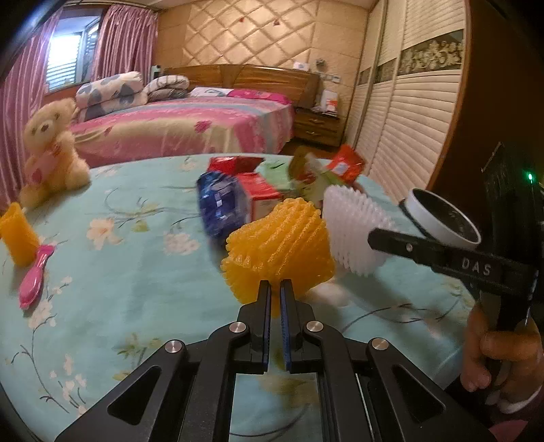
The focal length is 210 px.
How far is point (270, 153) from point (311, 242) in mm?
1097

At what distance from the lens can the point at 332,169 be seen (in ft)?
0.869

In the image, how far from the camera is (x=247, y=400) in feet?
0.351

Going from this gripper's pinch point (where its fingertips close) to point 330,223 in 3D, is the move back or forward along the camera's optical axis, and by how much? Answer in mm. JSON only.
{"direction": "forward", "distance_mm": 48}

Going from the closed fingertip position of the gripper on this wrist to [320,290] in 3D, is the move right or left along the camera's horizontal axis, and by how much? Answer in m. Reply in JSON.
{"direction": "right", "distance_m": 0.043}

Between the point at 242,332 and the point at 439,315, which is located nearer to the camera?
the point at 242,332

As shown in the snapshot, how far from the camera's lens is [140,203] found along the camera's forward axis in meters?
0.253

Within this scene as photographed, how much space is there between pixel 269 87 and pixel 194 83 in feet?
3.155

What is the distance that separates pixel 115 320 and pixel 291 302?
14.7 centimetres

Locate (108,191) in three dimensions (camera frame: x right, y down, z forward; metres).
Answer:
(-0.266, -0.068, 0.266)

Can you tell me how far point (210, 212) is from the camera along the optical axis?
7.87 inches

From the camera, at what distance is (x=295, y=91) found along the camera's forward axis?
199.2 cm

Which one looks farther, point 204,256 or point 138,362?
point 204,256

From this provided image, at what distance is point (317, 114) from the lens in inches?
78.88

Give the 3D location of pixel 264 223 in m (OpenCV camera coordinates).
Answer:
(-0.006, -0.006, 0.133)

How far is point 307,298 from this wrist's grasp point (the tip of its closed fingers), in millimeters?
60

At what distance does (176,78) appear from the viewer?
144.9 centimetres

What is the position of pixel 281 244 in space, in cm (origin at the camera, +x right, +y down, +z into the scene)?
(0.5, 0.6, 12.1)

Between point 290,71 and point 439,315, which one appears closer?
point 439,315

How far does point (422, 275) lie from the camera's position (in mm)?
211

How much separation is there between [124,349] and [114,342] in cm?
1.1

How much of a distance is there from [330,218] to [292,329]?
122mm

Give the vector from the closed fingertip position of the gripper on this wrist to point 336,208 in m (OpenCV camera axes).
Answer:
(0.053, -0.056, 0.044)

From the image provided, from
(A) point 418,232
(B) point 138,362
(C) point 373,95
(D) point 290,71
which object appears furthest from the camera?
(D) point 290,71

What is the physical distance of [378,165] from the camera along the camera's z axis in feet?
3.718

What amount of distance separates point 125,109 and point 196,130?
0.973 metres

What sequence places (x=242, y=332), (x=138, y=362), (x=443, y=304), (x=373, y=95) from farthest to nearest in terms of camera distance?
(x=373, y=95)
(x=443, y=304)
(x=138, y=362)
(x=242, y=332)
